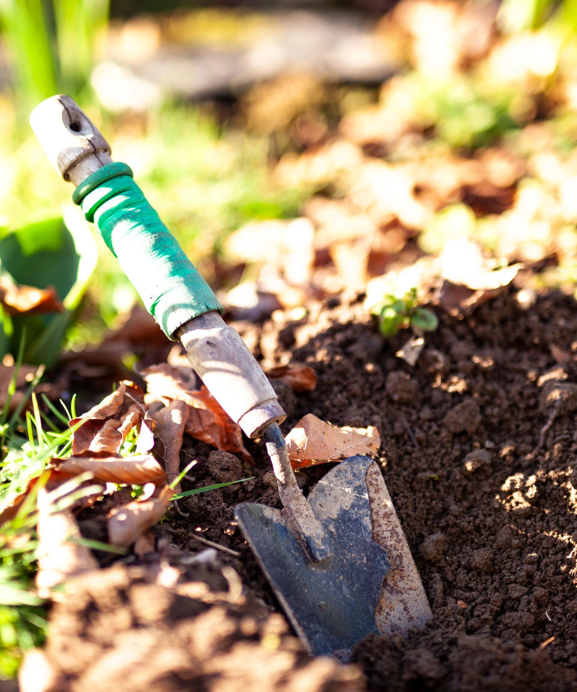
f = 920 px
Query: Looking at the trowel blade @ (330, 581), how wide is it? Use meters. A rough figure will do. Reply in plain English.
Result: The real-world width of the trowel blade @ (330, 581) is close to 0.07 meters.
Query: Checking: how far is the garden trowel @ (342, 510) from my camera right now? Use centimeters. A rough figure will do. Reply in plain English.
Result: The distance between the lens and the garden trowel @ (342, 510) is 36 centimeters.
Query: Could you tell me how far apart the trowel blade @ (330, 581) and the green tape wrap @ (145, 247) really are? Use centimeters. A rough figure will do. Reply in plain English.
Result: From the trowel blade @ (330, 581) to the green tape wrap @ (145, 247) it is 15 centimeters.
